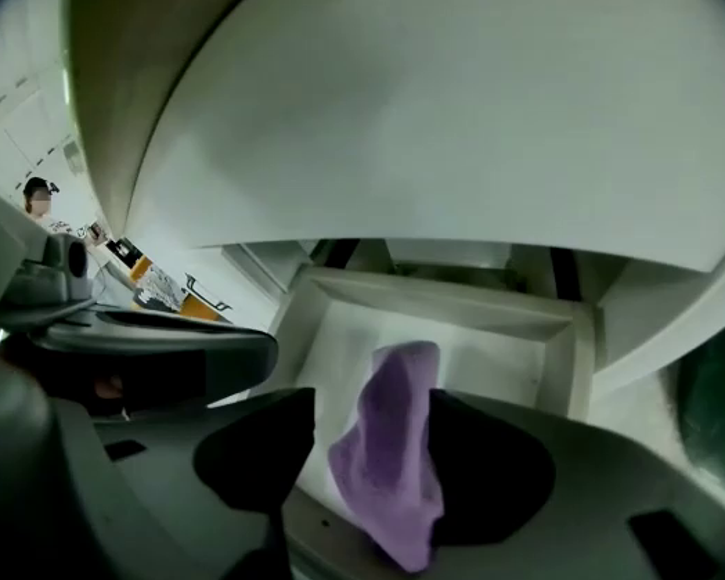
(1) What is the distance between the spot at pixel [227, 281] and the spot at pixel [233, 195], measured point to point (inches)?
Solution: about 7.3 inches
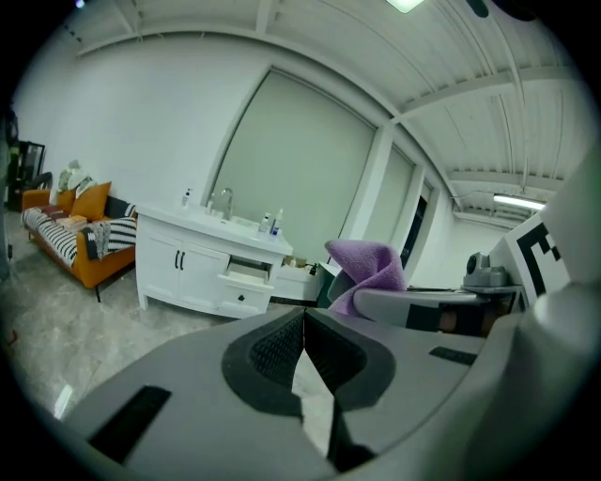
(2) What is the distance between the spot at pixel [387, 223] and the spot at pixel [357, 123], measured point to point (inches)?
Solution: about 59.6 inches
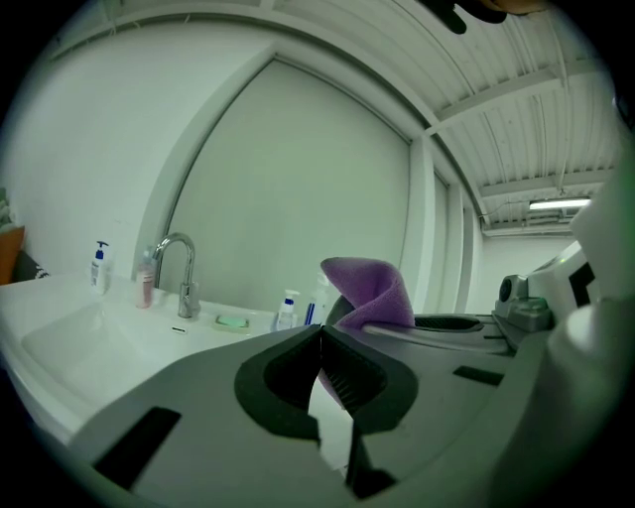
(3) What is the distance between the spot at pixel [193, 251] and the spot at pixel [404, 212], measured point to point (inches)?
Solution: about 57.1 inches
